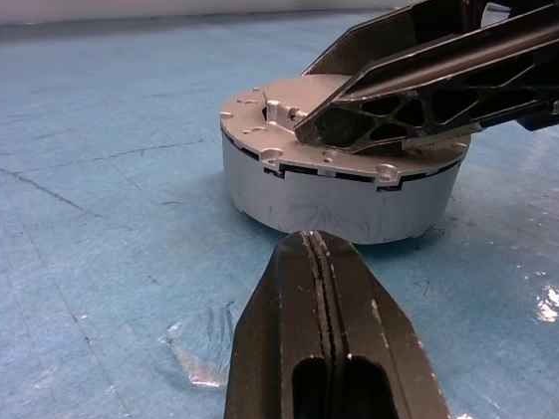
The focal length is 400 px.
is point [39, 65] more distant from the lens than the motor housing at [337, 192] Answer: Yes.
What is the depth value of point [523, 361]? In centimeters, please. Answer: That's 11.1cm.
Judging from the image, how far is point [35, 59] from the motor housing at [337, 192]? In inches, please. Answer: I get 14.7in.
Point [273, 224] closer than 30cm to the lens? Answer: Yes.
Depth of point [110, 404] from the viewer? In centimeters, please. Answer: Looks like 9.4cm.
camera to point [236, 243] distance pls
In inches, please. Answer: Estimated at 5.8in.
